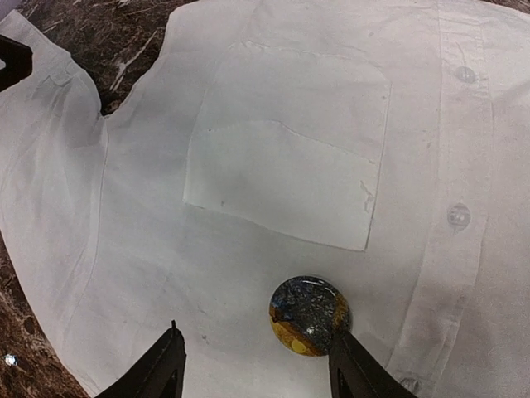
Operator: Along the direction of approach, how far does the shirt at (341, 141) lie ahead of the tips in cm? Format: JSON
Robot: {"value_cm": 7.7}
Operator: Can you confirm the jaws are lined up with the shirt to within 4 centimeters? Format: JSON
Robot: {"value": false}
